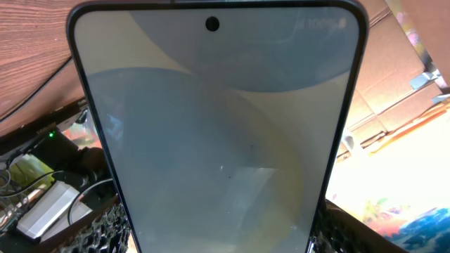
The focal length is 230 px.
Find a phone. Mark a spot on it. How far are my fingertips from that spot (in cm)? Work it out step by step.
Where the fingertips would meet: at (223, 207), depth: about 9.5 cm
Phone: at (219, 79), depth: about 6.5 cm
Ahead = object depth - fingertip depth = 6.5 - 9.5 = -3.0 cm
Right of the fingertips: about -0.1 cm
Down from the fingertips: about -4.7 cm
Straight-line distance = sqrt(ahead^2 + right^2 + down^2) = sqrt((-3.0)^2 + (-0.1)^2 + (-4.7)^2) = 5.6 cm
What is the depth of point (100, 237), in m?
0.071
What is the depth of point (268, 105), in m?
0.068
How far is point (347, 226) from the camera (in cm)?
6.9
